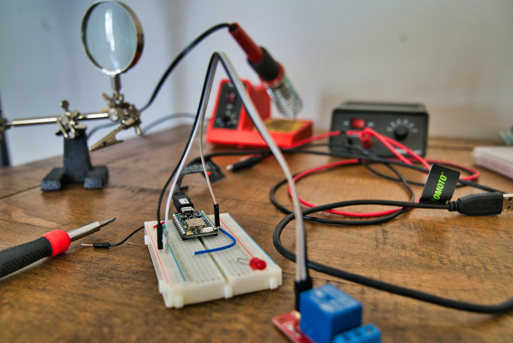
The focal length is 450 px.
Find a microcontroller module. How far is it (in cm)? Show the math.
Pixel: (194, 225)
Opposite edges: (173, 221), (217, 228)
Size in the image = sqrt((217 - 173)^2 + (228 - 221)^2) = 45 px
Actual size ≈ 2.8 cm
Depth = focal length * actual size / size in the image = 450 * 2.8 / 45 = 28.0 cm
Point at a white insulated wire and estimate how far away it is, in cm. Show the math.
Pixel: (268, 141)
Opposite edges: (207, 72), (305, 277)
Size in the image = sqrt((305 - 207)^2 + (277 - 72)^2) = 227 px
Actual size ≈ 10.4 cm
Depth = focal length * actual size / size in the image = 450 * 10.4 / 227 = 20.6 cm
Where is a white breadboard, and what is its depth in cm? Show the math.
Pixel: (208, 266)
Opposite edges: (153, 263), (280, 268)
Size in the image = sqrt((280 - 153)^2 + (268 - 263)^2) = 127 px
Actual size ≈ 6.8 cm
Depth = focal length * actual size / size in the image = 450 * 6.8 / 127 = 24.1 cm
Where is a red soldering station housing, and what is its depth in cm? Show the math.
Pixel: (242, 124)
Opposite edges: (213, 111), (311, 134)
Size in the image = sqrt((311 - 213)^2 + (134 - 111)^2) = 101 px
Actual size ≈ 12.4 cm
Depth = focal length * actual size / size in the image = 450 * 12.4 / 101 = 55.2 cm
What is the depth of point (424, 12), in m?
0.623
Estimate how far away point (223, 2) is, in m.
0.722
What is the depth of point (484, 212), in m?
0.328
